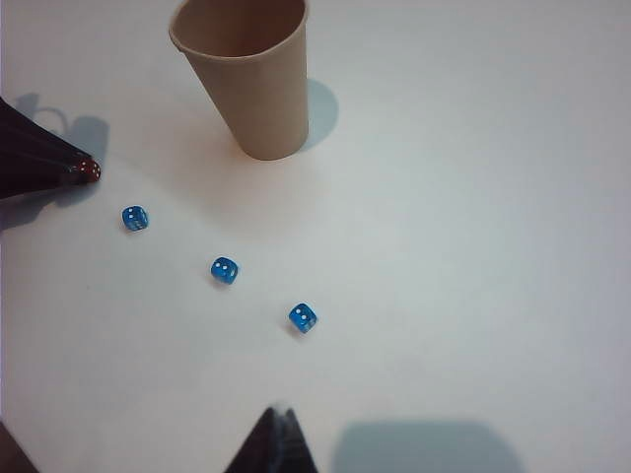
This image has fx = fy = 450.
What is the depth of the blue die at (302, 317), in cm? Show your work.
Actual size ≈ 1.4 cm
Endpoints: (293, 308), (311, 326)
Size in pixels = √((311 − 293)² + (326 − 308)²) = 25 px
Depth = focal length × actual size ÷ size in pixels = 450 × 1.4 ÷ 25 = 25.2 cm
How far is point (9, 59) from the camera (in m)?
0.400
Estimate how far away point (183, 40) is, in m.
0.251
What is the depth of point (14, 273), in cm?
28.7
